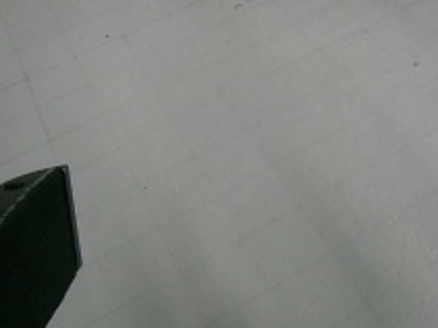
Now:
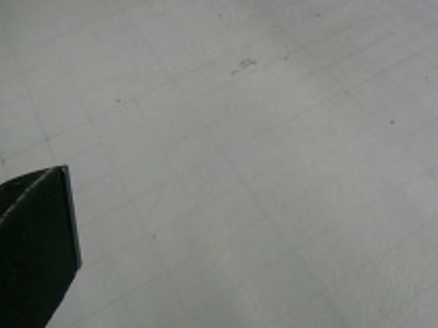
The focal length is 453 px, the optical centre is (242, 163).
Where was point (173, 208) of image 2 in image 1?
[167, 156]
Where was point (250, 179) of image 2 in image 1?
[254, 125]
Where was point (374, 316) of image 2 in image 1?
[392, 279]
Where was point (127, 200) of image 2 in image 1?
[116, 146]
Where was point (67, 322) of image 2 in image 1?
hidden
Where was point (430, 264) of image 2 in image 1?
out of view
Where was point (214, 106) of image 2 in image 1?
[215, 44]
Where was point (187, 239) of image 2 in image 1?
[183, 191]
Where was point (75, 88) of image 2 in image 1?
[59, 22]
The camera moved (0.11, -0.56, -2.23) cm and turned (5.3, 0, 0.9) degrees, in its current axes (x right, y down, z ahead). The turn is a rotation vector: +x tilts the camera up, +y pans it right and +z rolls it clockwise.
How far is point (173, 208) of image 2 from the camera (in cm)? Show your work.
Same point in image 1: (167, 156)
Lens distortion: small
With the camera's turn undone = (167, 156) rotated by (-5.3, 0, -0.9) degrees = (167, 199)
Disparity in y = 199 - 208 = -9 px, too small to triangulate
Estimated depth ≈ 19.8 cm
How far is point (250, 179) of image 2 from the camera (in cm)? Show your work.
Same point in image 1: (254, 125)
Lens distortion: small
With the camera's turn undone = (254, 125) rotated by (-5.3, 0, -0.9) degrees = (254, 167)
Disparity in y = 167 - 179 = -12 px
Pixels from centre = 167 - 163 = 4 px
Depth = (focal length * move down - pixels from centre * move ahead) / disparity = (453 * (-0.56) - 4 * (-2.23)) / (-12) = (-253.68 - (-8.92)) / (-12) = -244.76 / (-12) = 20.4 cm
